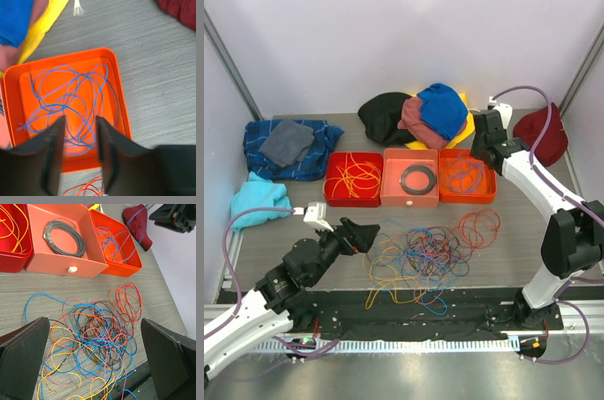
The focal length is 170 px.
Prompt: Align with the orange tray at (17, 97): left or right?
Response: left

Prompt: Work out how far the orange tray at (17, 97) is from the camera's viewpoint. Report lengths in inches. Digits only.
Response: 11.7

